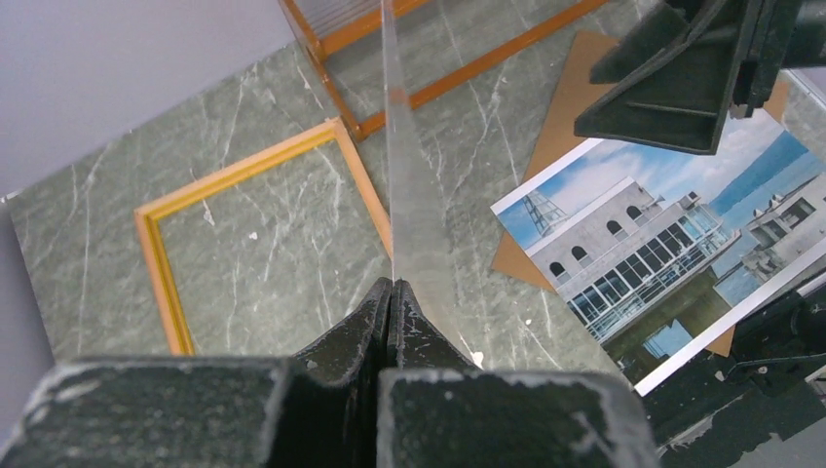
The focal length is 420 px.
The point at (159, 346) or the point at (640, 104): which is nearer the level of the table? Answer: the point at (159, 346)
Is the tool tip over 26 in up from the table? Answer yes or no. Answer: no
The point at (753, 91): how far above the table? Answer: 13.6 in
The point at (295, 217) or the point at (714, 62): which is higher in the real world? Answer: the point at (714, 62)
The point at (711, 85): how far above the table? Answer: 14.0 in
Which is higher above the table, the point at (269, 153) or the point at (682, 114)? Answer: the point at (682, 114)
